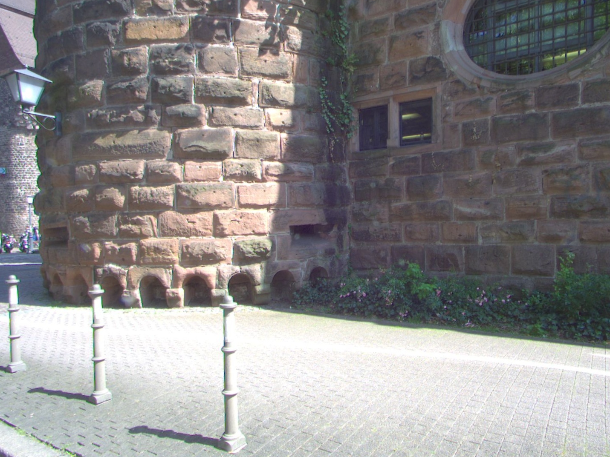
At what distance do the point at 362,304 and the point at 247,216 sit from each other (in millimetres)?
2353

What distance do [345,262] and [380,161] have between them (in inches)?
76.2

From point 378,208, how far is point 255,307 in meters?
2.81

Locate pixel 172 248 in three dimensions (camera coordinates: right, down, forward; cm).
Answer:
(-212, 32, 694)

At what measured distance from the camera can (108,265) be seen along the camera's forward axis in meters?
7.20

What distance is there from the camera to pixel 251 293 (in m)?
7.52

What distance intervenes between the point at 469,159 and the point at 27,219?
39.8 m

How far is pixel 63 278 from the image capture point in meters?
7.69

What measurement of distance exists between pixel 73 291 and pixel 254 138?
4.08 meters

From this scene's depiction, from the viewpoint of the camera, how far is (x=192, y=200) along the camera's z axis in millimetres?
6880

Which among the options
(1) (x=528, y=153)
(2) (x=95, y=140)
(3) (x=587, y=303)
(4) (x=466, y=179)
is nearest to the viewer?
(3) (x=587, y=303)

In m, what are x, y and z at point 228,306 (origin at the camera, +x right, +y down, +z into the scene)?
(-1.27, 1.27, 7.13)

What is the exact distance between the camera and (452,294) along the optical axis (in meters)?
6.07

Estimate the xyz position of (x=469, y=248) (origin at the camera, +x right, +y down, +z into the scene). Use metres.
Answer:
(2.74, 0.32, 6.77)

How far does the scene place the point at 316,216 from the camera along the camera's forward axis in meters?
7.59

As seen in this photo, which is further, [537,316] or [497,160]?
[497,160]

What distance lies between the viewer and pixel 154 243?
6.94 m

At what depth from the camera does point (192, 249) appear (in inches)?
271

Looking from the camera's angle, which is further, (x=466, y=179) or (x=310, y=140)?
(x=310, y=140)

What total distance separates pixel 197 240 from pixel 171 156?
4.46 feet

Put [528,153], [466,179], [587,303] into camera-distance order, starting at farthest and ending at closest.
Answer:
1. [466,179]
2. [528,153]
3. [587,303]

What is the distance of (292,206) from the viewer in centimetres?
735

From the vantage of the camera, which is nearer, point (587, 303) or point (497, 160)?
point (587, 303)
